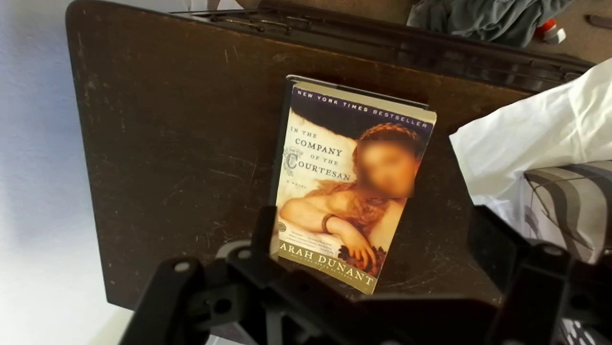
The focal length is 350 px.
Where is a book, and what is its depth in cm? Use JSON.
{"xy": [355, 132], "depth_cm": 33.5}
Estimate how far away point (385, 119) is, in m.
0.32
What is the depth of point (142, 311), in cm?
8.9
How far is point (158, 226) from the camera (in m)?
0.52
